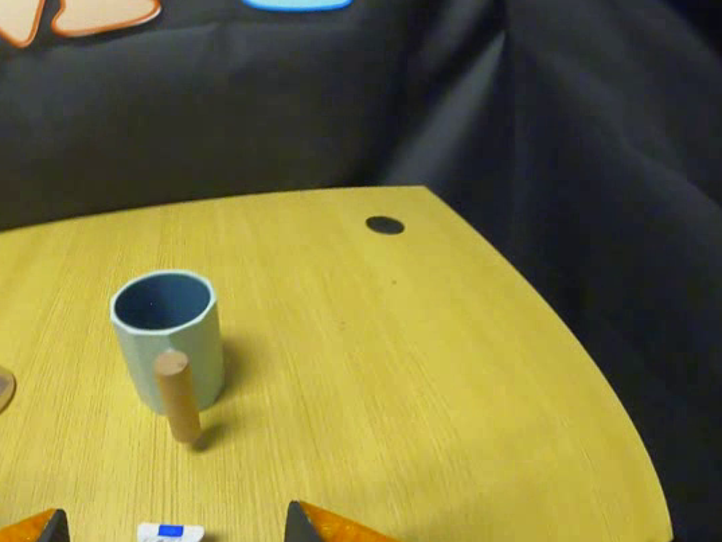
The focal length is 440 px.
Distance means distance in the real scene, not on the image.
Between the spot at (x=315, y=494) and the spot at (x=438, y=54), the distance is 74.8 cm.
The range from the camera to the spot at (x=135, y=464) is 24.7 cm.
Between the spot at (x=483, y=195) and the spot at (x=315, y=494), the one lying at greater depth is the spot at (x=483, y=195).
Going straight from the spot at (x=135, y=464) to the spot at (x=237, y=214) covers 46.6 cm.
Judging by eye, the spot at (x=438, y=54) is 67.0 cm from the camera.
In camera coordinates, the spot at (x=476, y=432) has a depth of 32.4 cm.
